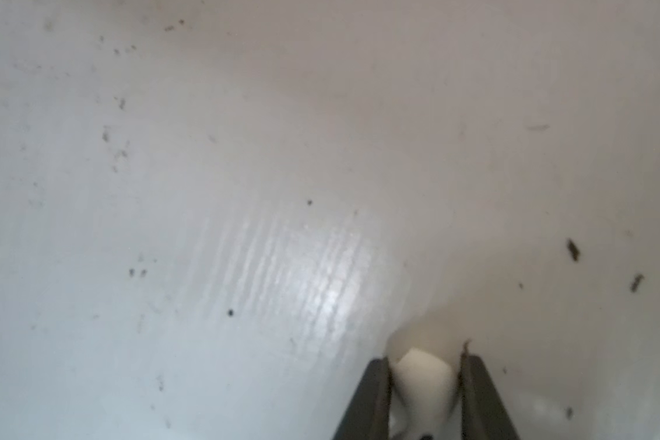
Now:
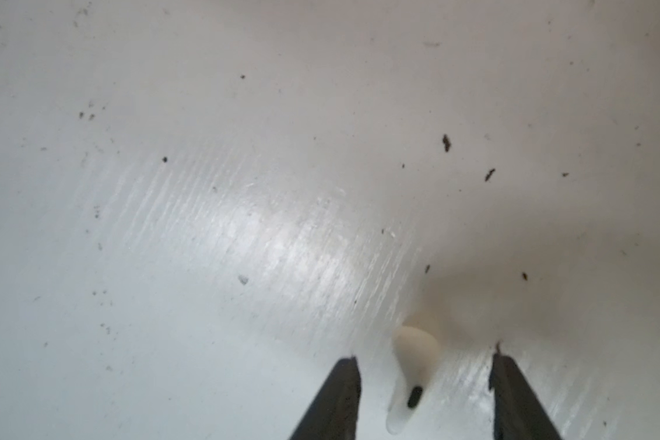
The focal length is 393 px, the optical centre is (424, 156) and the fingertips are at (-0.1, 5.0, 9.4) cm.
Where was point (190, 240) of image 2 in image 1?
[267, 407]
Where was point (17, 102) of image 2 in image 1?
[61, 267]
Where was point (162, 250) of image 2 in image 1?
[235, 420]
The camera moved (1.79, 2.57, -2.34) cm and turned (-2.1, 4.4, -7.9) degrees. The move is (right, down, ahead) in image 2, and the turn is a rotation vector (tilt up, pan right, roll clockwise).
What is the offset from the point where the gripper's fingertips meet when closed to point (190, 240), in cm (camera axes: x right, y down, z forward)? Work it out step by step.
Same point in image 1: (267, 407)
Lens distortion: small
Without the rotation = (267, 407) rotated by (2.1, -4.4, 7.9) degrees = (202, 370)
Shift in y = 370 - 240 = 130 px
Pixels from centre = 370 - 156 = 214 px
Depth = (focal length * move down - pixels from centre * move ahead) / shift = (393 * 2.57 - 214 * (-2.34)) / 130 = (1010.01 - (-500.76)) / 130 = 1510.77 / 130 = 11.6 cm
Right of the camera ~ -6.9 cm
Down from the camera ~ 2.3 cm
Offset = (right, down, depth) - fingertips = (-6.9, 2.3, 11.6) - (-0.1, 5.0, 9.4) = (-6.8, -2.7, 2.2) cm
Would the fingertips close on that exact spot? no
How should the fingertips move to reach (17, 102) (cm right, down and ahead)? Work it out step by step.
Same point in image 1: (61, 267)
Lens distortion: small, but non-square pixels can throw off triangulation
Depth by eye ~ 12.2 cm
Right of the camera = (x - centre x) * depth / focal length = (17 - 424) * 12.2 / 393 = -12.6 cm
Down from the camera = (y - centre y) * depth / focal length = (102 - 156) * 12.2 / 393 = -1.7 cm
Offset = (right, down, depth) - fingertips = (-12.6, -1.7, 12.2) - (-0.1, 5.0, 9.4) = (-12.5, -6.7, 2.8) cm
Would the fingertips close on that exact spot? no
